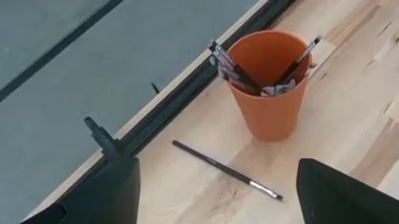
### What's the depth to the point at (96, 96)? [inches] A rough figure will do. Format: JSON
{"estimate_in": 66}

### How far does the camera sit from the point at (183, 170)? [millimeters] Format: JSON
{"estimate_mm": 409}

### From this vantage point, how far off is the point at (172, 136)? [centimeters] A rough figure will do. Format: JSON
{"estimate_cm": 44}

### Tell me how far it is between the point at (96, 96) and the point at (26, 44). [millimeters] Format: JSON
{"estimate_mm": 672}

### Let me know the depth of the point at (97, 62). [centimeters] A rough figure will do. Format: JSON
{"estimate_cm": 181}

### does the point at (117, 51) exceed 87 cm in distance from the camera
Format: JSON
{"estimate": true}

